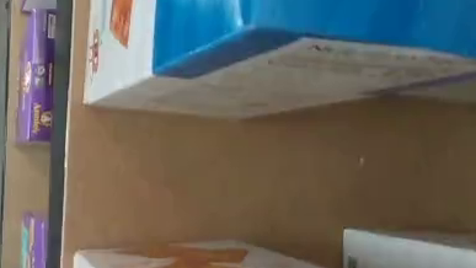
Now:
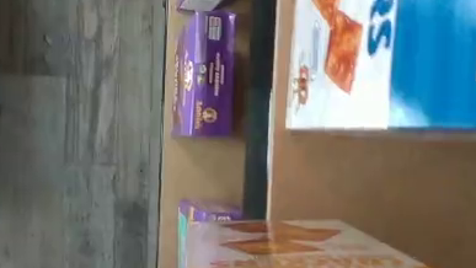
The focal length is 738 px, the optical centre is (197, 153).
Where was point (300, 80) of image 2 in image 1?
[94, 46]
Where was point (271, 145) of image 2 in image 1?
[68, 125]
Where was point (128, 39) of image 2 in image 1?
out of view
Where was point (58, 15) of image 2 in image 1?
out of view
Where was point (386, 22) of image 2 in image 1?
out of view
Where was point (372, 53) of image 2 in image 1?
out of view
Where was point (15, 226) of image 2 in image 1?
out of view
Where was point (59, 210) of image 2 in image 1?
out of view
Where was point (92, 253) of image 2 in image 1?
out of view
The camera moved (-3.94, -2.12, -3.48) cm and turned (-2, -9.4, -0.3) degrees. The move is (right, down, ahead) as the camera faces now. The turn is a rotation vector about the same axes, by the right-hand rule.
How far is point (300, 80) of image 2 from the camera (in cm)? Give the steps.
Same point in image 1: (94, 46)
Lens distortion: small
Corrected for the turn = (94, 46) rotated by (2, 9.4, 0.3) degrees = (216, 20)
Disparity in x = 216 − 300 = -84 px
Pixels from centre = 216 − 197 = 19 px
Depth = (focal length × move right − pixels from centre × move ahead) / disparity = (738 × (-3.94) − 19 × (-3.48)) / (-84) = (-2907.72 − (-66.12)) / (-84) = -2841.6 / (-84) = 33.8 cm
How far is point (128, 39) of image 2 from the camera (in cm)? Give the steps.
Same point in image 1: out of view, so can't triangulate
Depth ≈ 106.5 cm
